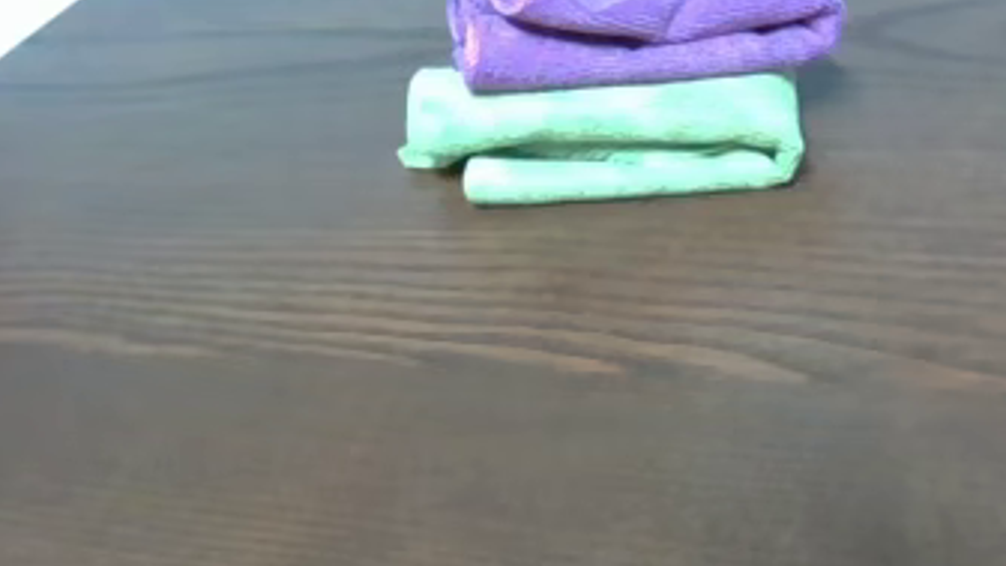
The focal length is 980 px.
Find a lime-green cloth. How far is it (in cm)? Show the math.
Position in the image: (693, 136)
Endpoints: (408, 135), (801, 139)
Apparent size = √((801 − 408)² + (139 − 135)²) = 393 px
Physical size ≈ 16.1 cm
Distance from the camera = focal length × physical size ÷ apparent size = 980 × 16.1 ÷ 393 = 40.1 cm
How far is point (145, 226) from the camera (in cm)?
43.3
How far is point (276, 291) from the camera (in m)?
0.385
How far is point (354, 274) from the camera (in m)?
0.387
